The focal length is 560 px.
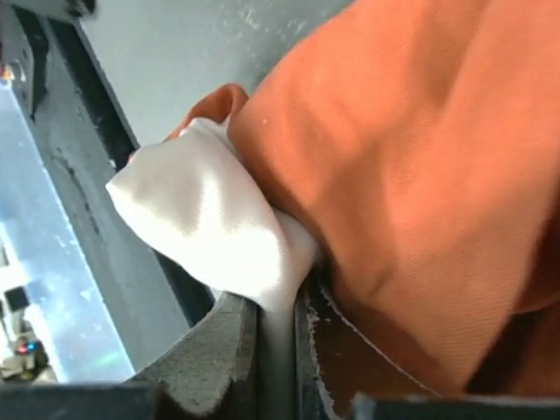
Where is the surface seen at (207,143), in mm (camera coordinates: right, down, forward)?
(-15, -14, 120)

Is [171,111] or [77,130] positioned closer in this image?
[171,111]

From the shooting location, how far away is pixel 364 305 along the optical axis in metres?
0.107

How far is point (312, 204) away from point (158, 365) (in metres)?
0.042

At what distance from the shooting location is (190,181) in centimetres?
11.6

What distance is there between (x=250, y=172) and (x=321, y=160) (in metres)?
0.021

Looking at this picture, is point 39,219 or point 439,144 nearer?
point 439,144

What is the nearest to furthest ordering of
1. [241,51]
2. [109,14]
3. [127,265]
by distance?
[241,51]
[109,14]
[127,265]

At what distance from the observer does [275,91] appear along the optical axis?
0.109m

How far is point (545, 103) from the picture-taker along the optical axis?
65 millimetres

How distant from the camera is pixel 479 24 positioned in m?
0.076

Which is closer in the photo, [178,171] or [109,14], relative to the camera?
[178,171]

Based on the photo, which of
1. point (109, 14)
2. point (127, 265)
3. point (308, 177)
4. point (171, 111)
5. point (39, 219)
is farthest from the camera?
point (39, 219)

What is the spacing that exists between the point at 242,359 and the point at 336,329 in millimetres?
21

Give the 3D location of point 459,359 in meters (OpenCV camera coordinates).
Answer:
(0.029, 0.024, 0.089)

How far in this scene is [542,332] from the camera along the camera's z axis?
0.302ft

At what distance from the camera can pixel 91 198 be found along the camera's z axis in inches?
12.42

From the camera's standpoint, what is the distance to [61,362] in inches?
24.95

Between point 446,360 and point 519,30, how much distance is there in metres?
0.053

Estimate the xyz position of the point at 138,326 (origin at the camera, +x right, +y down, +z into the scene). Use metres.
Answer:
(-0.078, 0.065, 0.314)

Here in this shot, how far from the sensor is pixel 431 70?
8.3 cm

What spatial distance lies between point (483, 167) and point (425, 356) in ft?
0.121
